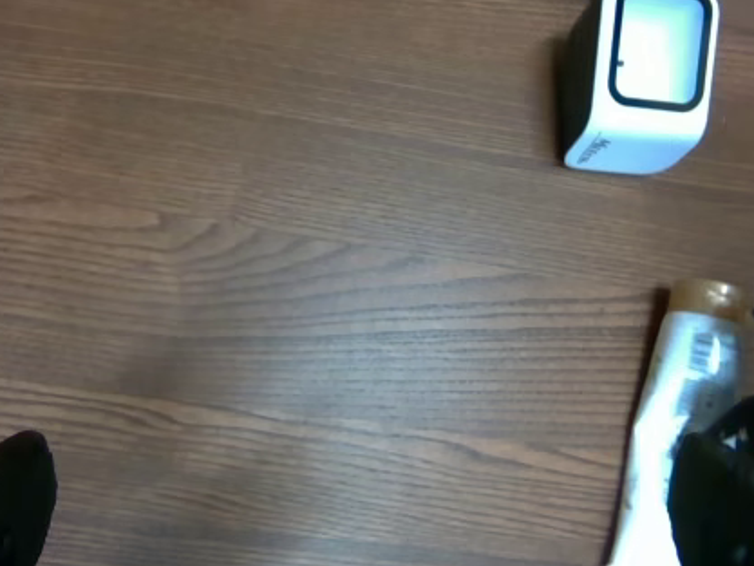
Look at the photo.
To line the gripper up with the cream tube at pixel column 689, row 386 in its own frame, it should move 23.0 centimeters to the right and 18.3 centimeters down.
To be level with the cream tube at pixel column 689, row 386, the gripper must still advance 25.1 centimeters.
